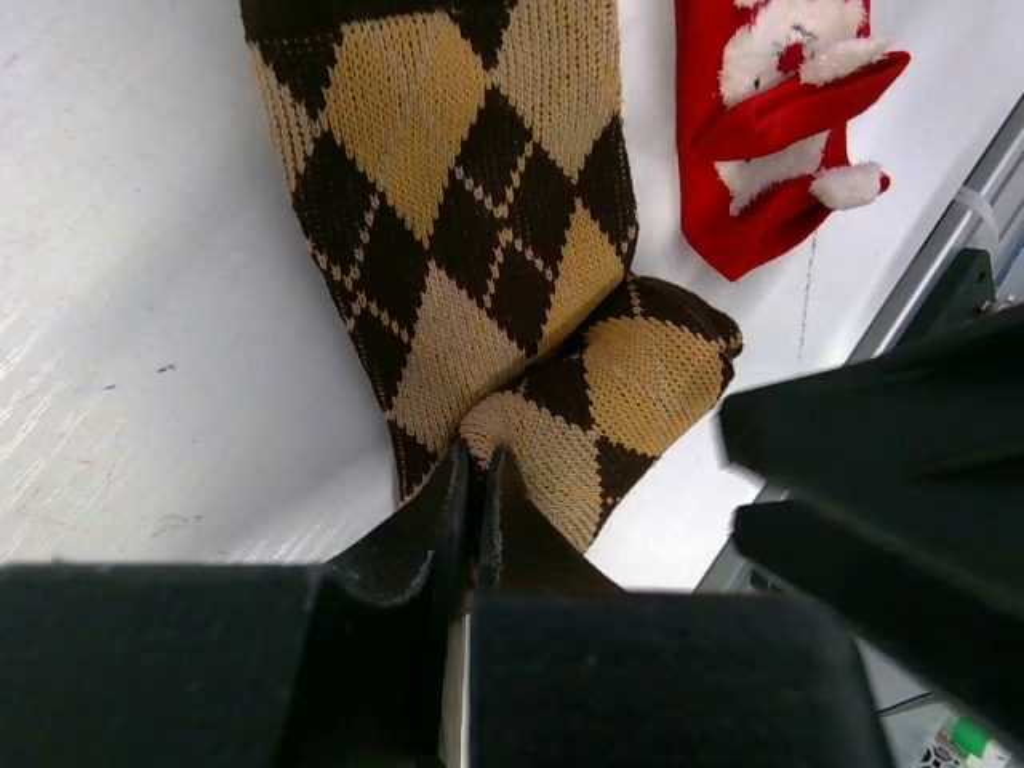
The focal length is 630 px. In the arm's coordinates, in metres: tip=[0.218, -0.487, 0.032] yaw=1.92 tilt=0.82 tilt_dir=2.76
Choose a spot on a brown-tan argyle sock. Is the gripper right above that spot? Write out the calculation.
Brown-tan argyle sock: pixel (588, 420)
Spot straight below the gripper: (444, 436)
Offset right in the picture ≈ 0.016 m
Offset up in the picture ≈ 0.013 m
Picture right, in the arm's axes = (cos(yaw), sin(yaw)) = (cos(1.92), sin(1.92)) = (-0.342, 0.940)
Picture up, in the arm's axes = (-sin(yaw), cos(yaw)) = (-0.940, -0.342)
Move = offset right · picture right + offset up · picture up = 0.016 · (-0.342, 0.940) + 0.013 · (-0.940, -0.342) = (-0.018, 0.011) m
New position = tip + move = (0.218, -0.487) + (-0.018, 0.011) = (0.200, -0.476) m
Distance to move = √((-0.018)² + 0.011²) = 0.021 m
Lined up (within 0.02 m)? 0.021 ≥ 0.02, so no
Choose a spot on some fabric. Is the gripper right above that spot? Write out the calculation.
Fabric: pixel (450, 143)
Spot straight below the gripper: (444, 436)
Offset right in the picture ≈ -0.008 m
Offset up in the picture ≈ 0.071 m
Picture right, in the arm's axes = (cos(yaw), sin(yaw)) = (cos(1.92), sin(1.92)) = (-0.342, 0.940)
Picture up, in the arm's axes = (-sin(yaw), cos(yaw)) = (-0.940, -0.342)
Move = offset right · picture right + offset up · picture up = -0.008 · (-0.342, 0.940) + 0.071 · (-0.940, -0.342) = (-0.064, -0.032) m
New position = tip + move = (0.218, -0.487) + (-0.064, -0.032) = (0.154, -0.519) m
Distance to move = √((-0.064)² + (-0.032)²) = 0.072 m
Lined up (within 0.02 m)? 0.072 ≥ 0.02, so no
